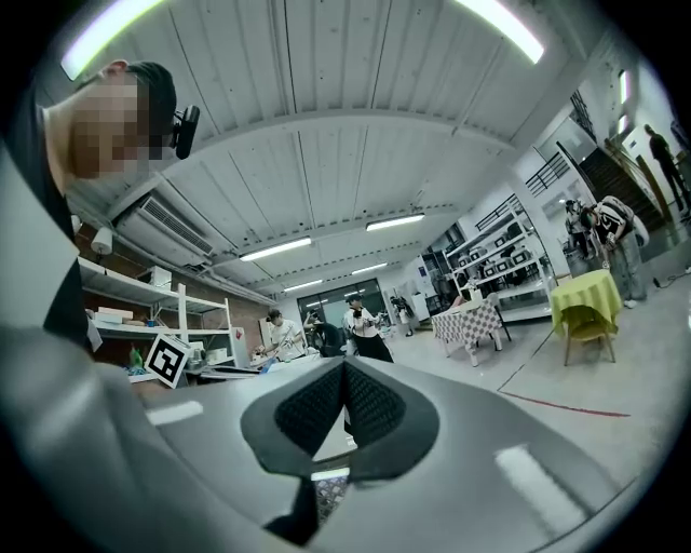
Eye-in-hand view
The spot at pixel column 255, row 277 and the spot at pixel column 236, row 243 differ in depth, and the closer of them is the spot at pixel column 236, row 243.
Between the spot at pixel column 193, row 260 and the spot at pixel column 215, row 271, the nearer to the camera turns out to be the spot at pixel column 193, row 260.
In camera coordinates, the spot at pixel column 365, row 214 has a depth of 2.96m.
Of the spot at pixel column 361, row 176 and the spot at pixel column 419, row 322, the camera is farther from the spot at pixel column 419, row 322.
